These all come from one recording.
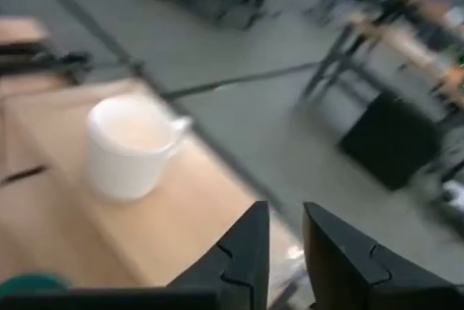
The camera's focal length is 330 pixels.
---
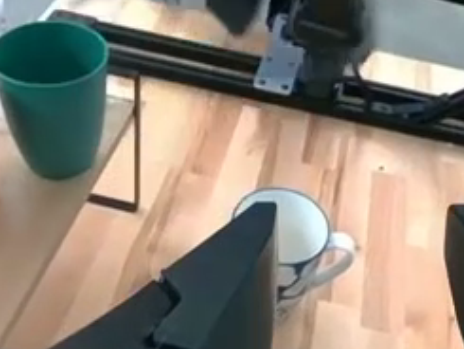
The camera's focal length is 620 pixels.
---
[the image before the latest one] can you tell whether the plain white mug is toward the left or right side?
Left

